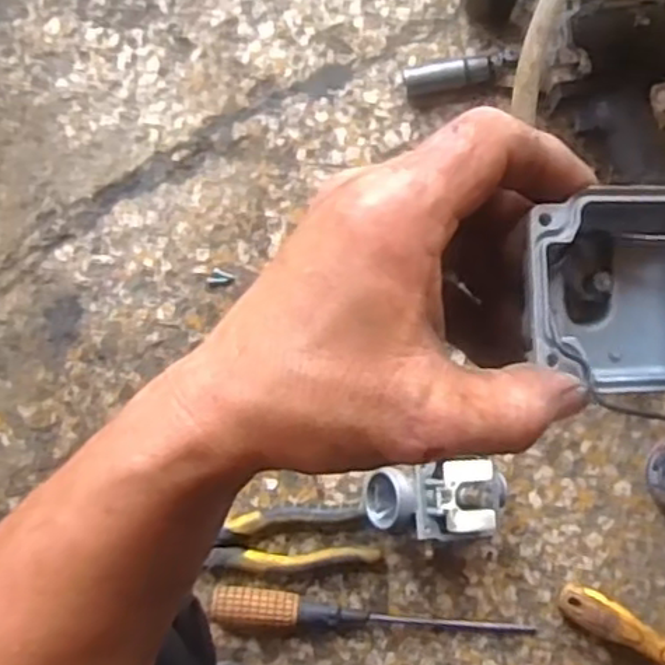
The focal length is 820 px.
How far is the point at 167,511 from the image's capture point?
236mm

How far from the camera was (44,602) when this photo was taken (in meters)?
0.239

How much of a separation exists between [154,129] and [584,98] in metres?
0.350

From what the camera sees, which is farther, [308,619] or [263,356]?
[308,619]

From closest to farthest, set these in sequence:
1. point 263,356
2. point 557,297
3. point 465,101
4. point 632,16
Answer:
point 263,356 < point 557,297 < point 632,16 < point 465,101

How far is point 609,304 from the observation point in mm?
275

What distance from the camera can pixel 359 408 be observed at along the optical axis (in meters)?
0.219

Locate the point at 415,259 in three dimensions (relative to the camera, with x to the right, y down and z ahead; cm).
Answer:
(2.3, -2.0, 22.3)

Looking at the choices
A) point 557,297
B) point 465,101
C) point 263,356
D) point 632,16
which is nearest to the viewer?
point 263,356

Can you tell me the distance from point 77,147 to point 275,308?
533mm

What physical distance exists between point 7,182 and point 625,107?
0.507m

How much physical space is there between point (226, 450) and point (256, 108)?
51.8 centimetres

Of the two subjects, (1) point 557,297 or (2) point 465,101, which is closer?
(1) point 557,297

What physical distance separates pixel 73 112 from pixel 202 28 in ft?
0.430

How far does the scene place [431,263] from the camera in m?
0.225

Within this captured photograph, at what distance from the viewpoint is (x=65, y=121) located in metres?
0.703

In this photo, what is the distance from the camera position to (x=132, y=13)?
0.709 m

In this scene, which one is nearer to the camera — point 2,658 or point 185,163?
point 2,658

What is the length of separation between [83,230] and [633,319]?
20.99 inches

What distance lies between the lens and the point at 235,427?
228 millimetres

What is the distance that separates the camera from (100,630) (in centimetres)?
24.6

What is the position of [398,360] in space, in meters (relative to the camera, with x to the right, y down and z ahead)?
(0.018, 0.008, 0.221)

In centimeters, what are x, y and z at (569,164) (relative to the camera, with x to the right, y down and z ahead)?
(7.0, -5.0, 24.2)
